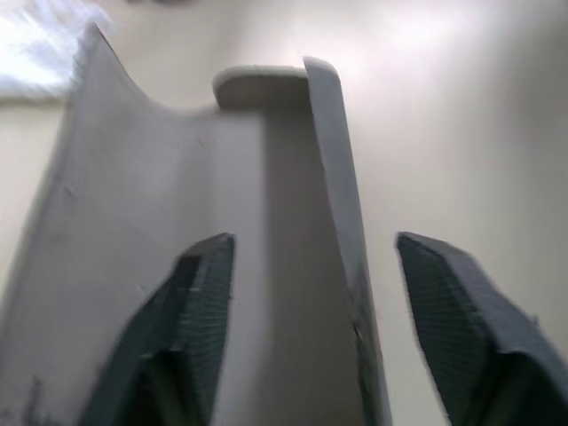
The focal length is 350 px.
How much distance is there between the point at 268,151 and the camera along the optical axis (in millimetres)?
157

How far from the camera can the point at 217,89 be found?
0.557ft

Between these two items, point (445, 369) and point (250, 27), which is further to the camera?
point (250, 27)

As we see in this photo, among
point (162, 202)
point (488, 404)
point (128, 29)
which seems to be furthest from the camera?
point (128, 29)

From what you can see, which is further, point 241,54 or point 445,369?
point 241,54

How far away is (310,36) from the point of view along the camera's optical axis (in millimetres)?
196

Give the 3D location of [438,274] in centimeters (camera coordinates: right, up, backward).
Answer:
(3.3, -1.3, -7.4)

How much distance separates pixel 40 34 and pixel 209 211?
142mm

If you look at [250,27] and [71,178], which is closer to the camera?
[71,178]

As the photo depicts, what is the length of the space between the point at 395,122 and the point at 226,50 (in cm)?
10.0

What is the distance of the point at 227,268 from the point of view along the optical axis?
0.10m

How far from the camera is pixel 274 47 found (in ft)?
0.63

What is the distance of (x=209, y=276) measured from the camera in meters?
0.08

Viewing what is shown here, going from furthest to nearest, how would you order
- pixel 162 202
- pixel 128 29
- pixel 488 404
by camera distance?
pixel 128 29 → pixel 162 202 → pixel 488 404

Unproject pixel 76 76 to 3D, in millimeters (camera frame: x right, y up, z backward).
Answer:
(-106, 71, -177)

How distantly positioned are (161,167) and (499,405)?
14.7 cm

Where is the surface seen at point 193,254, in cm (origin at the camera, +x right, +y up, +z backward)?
(-2.2, -1.0, -8.5)

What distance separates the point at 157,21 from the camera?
0.662ft

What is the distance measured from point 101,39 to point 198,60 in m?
0.05

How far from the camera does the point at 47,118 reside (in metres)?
0.17

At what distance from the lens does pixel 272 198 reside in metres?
0.14

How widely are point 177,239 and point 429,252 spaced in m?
0.10

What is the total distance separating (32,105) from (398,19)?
0.20 m
